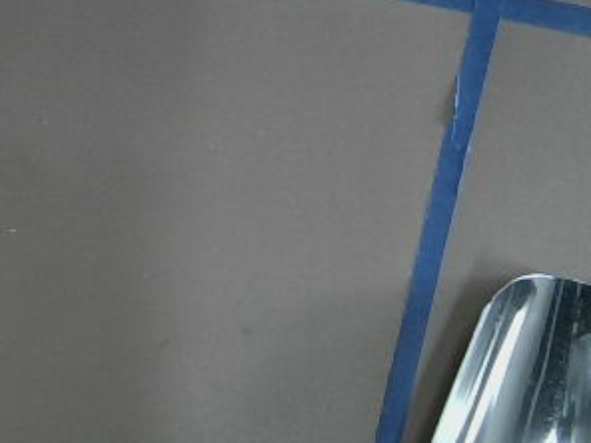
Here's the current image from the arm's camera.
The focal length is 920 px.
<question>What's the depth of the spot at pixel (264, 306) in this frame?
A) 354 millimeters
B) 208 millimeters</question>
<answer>A</answer>
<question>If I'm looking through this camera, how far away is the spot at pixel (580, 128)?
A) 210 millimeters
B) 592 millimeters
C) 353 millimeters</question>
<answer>C</answer>
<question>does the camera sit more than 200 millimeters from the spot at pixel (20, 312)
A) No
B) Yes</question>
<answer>B</answer>
